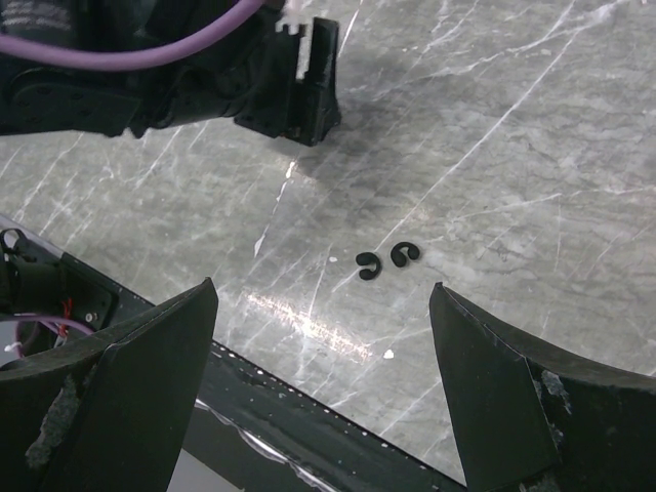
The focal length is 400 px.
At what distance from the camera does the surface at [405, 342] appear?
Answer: Around 37.5 centimeters.
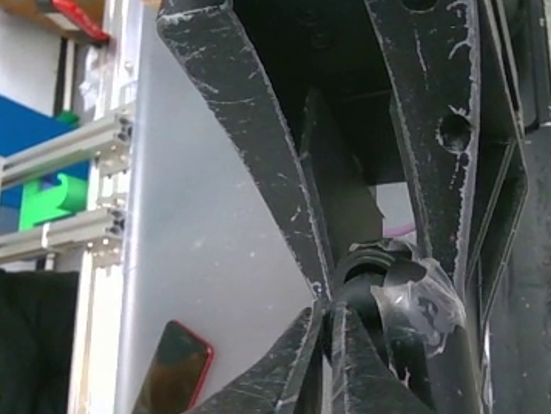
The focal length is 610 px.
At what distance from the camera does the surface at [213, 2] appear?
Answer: Around 13.7 centimeters.
